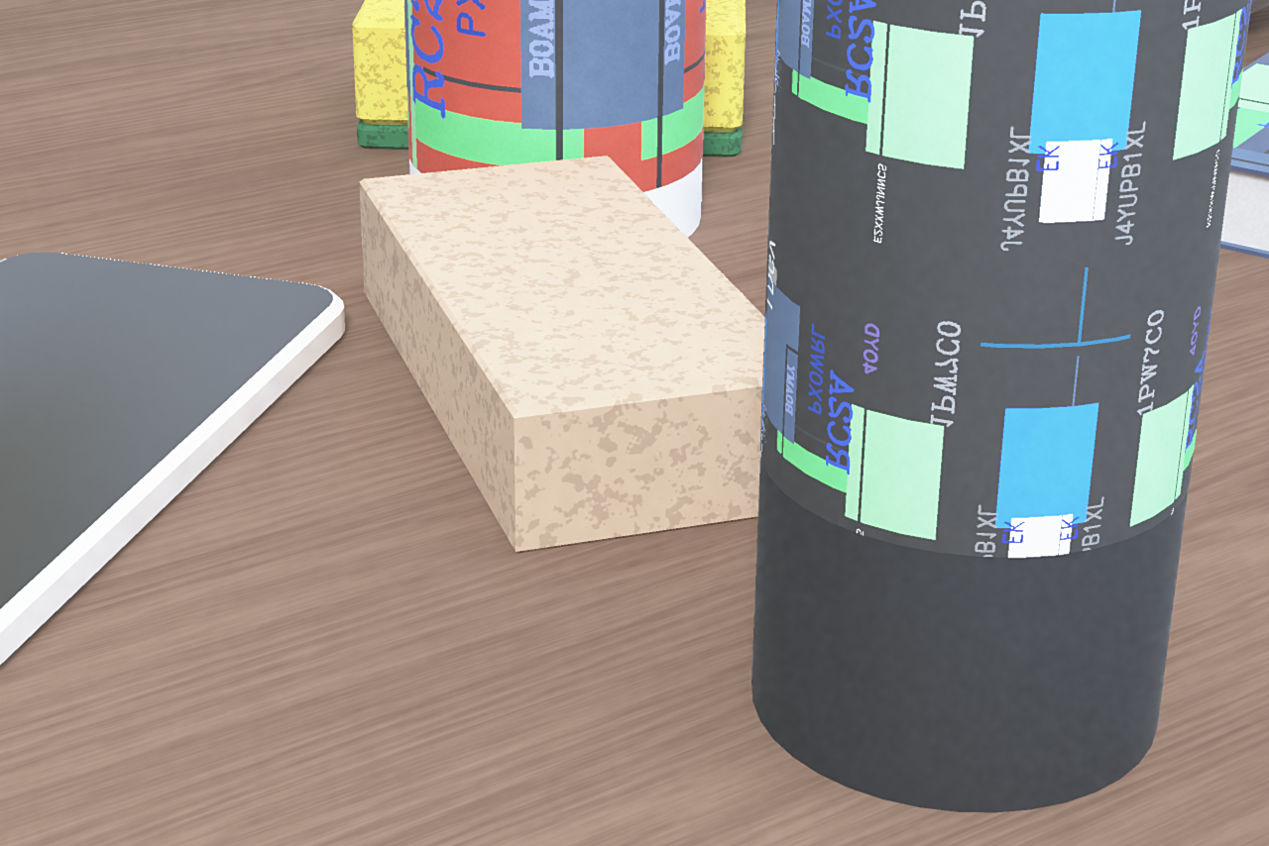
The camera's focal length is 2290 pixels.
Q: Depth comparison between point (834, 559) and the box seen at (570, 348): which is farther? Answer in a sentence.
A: The box seen at (570, 348) lies farther out.
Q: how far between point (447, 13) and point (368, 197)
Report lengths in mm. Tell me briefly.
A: 47 mm
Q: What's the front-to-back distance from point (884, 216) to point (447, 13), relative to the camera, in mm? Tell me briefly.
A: About 198 mm further away.
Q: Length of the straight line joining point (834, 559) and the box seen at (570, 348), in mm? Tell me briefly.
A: ~98 mm
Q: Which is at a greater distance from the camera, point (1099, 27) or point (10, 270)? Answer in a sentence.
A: I think point (10, 270).
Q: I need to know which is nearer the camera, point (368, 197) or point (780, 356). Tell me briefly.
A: Point (780, 356), it seems.
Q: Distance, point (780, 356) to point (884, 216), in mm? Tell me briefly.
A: About 32 mm.
